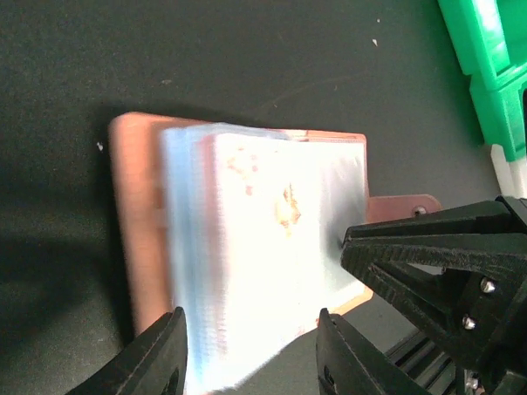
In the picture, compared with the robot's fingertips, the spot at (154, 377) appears lower.
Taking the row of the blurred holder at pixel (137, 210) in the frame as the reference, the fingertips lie below it.
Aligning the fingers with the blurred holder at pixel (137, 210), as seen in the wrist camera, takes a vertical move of 2.3 centimeters up.
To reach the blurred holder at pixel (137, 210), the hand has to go left.
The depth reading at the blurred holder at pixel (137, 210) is 11.2 centimeters.
